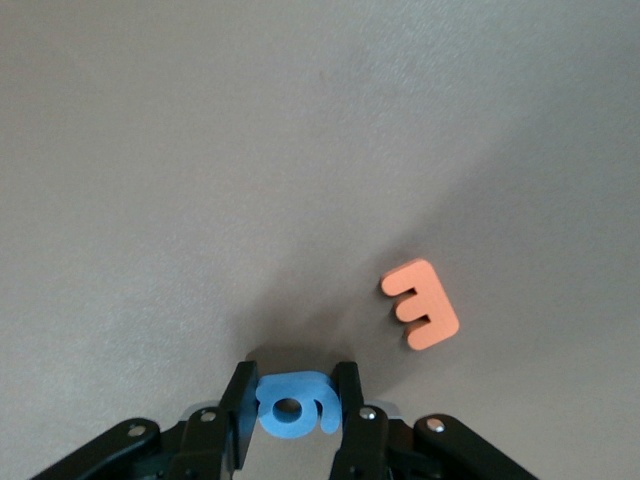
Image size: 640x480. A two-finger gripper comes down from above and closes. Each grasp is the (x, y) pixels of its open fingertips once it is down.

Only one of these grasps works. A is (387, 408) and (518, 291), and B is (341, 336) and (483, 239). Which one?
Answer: B

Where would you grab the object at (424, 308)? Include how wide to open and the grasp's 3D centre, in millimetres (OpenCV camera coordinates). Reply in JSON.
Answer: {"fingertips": [[366, 324], [467, 277]], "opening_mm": 43, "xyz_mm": [37, 24, 153]}

